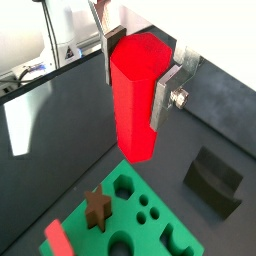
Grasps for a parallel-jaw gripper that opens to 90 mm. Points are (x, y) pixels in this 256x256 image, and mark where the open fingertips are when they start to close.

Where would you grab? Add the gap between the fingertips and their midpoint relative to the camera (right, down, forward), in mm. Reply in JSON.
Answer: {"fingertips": [[80, 215], [116, 204]], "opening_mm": 73, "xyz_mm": [-53, 124, 320]}

